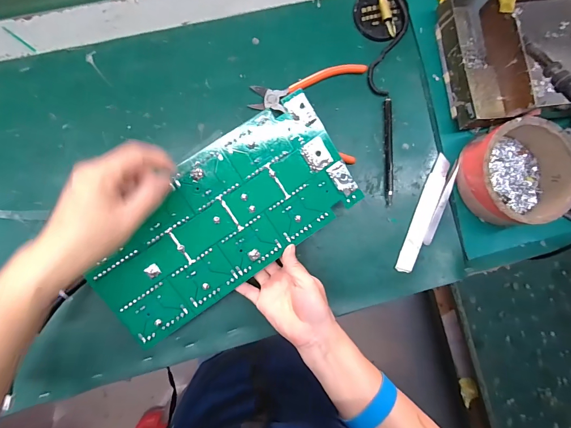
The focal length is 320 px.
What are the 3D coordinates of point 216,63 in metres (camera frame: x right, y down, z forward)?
(-0.086, -0.186, 0.398)

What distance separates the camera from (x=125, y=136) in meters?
0.387

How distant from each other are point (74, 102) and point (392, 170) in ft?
1.303

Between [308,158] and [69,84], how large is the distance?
0.299 metres

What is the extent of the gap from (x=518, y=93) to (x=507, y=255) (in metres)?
0.202

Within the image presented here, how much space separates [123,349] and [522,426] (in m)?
1.185

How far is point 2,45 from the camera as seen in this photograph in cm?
37.5

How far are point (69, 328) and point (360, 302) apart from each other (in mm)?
345

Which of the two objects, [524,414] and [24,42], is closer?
[24,42]

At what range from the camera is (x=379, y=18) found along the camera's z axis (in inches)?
16.07

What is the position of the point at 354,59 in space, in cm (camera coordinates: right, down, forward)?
(8.9, -19.9, 41.4)

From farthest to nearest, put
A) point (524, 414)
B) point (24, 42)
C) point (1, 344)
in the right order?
point (524, 414) → point (24, 42) → point (1, 344)

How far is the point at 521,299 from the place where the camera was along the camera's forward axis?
994 millimetres

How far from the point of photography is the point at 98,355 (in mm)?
373

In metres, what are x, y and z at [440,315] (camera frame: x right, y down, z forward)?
(0.517, 0.338, 1.072)

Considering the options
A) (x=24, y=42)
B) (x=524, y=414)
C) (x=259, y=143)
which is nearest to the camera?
(x=259, y=143)

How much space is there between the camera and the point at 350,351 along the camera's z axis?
0.327m

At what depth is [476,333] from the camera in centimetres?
96.7

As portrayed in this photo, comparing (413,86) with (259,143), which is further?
(413,86)

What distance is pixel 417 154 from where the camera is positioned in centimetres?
41.6

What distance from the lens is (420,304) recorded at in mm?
1104

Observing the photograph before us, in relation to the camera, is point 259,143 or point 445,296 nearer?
point 259,143

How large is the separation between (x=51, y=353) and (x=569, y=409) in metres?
1.381
